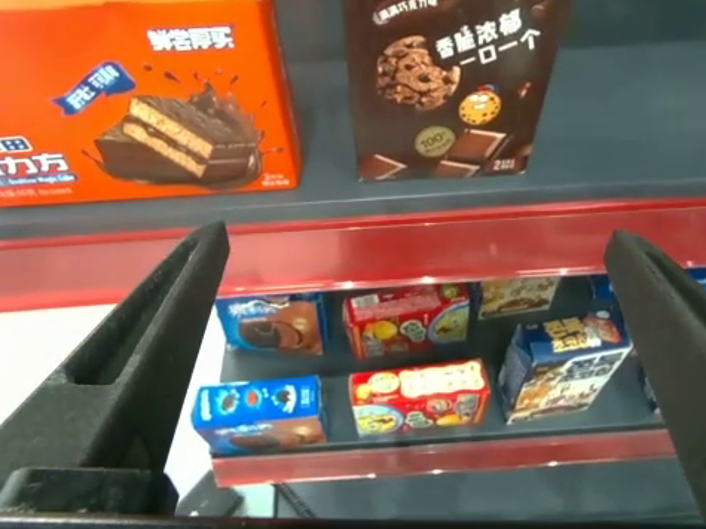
Input: Which is nearest the camera out of the surface at (70, 467) and the cookie box seen at (460, 86)? Format: JSON
Output: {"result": "surface at (70, 467)"}
Input: Quick one: depth of the surface at (688, 390)? Use centimeters. Format: JSON
Output: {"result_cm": 8.7}
Input: Roughly how much farther back than the orange cake box seen at (95, 101) is the surface at (305, 167)? Use centimeters. Format: JSON
Output: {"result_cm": 4.8}
Input: Could you check which is nearer to the camera, the surface at (431, 146) or the surface at (280, 364)? Format: JSON
Output: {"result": "surface at (431, 146)"}
Input: Does the surface at (66, 445) lie farther from the camera than the surface at (700, 306)? Format: JSON
Output: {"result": false}
